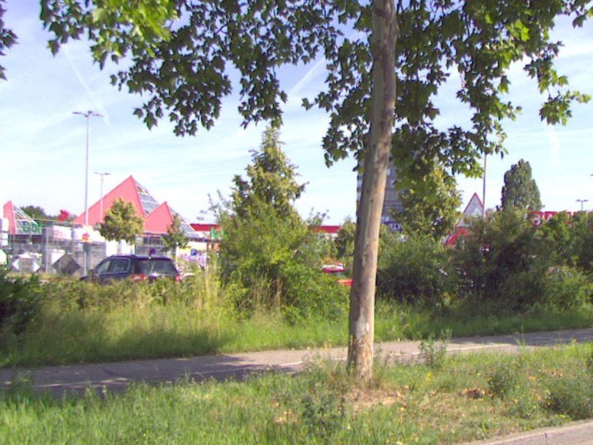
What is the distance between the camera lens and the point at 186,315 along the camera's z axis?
49.4 ft

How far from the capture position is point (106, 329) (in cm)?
1378

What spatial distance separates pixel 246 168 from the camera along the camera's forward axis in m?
25.8

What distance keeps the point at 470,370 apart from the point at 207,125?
4.96 meters

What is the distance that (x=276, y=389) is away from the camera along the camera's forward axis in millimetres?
7679

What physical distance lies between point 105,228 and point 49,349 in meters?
37.6

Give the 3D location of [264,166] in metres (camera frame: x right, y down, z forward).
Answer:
(-1.04, -1.80, 26.20)

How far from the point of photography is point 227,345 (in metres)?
14.0

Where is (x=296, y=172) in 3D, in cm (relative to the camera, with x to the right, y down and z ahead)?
(3, -164, 2664)

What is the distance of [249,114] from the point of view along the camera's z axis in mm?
10290

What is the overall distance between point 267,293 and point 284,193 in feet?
27.8

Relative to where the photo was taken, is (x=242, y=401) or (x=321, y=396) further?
(x=242, y=401)

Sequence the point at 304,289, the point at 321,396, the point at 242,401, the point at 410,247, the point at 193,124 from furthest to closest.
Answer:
1. the point at 410,247
2. the point at 304,289
3. the point at 193,124
4. the point at 242,401
5. the point at 321,396

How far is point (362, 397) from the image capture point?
7.50 meters

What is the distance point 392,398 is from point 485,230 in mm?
15060

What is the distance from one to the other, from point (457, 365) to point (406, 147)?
2.93 metres

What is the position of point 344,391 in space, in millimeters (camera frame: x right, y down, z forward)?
(489, 1640, 7598)

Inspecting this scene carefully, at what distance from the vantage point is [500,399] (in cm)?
781

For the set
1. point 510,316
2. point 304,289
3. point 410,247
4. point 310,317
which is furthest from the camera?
point 510,316

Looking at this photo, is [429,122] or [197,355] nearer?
[429,122]

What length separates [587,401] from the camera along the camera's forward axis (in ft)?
23.8

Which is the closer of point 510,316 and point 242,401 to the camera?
point 242,401

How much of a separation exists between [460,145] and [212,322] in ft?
21.4
